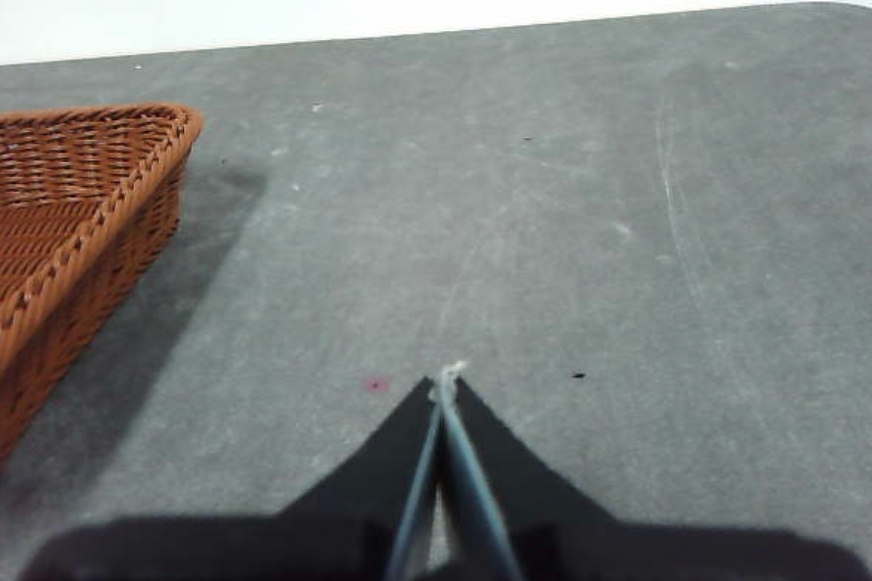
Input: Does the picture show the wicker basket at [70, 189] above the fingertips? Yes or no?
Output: yes
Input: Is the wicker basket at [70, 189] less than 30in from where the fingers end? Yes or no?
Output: yes
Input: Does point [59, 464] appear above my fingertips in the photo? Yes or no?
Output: no
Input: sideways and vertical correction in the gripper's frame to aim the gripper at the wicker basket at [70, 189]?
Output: left: 9.4in and down: 1.5in
